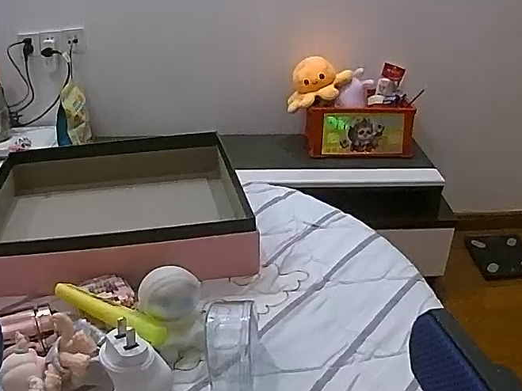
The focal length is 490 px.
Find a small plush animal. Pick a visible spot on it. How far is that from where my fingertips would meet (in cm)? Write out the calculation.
Where the fingertips would meet: at (207, 309), depth ≈ 12.9 cm
Small plush animal: at (315, 80), depth ≈ 140.6 cm
Forward = object depth - fingertip depth = 140.6 - 12.9 = 127.7 cm
Right of the fingertips ≈ 33.2 cm
Down from the fingertips ≈ -31.7 cm
Distance = sqrt(forward^2 + right^2 + down^2) = sqrt(127.7^2 + 33.2^2 + (-31.7)^2) = 135.7 cm
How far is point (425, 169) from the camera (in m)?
1.34
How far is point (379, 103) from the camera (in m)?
1.46
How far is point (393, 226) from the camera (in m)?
1.33
